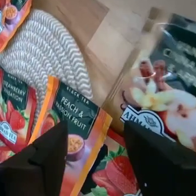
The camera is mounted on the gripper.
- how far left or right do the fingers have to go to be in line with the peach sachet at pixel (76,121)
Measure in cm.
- left by 1.5 cm
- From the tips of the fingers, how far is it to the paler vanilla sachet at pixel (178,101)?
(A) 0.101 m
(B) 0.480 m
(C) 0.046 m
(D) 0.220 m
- C
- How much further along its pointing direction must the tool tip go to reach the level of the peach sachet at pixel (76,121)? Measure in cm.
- 1.3 cm
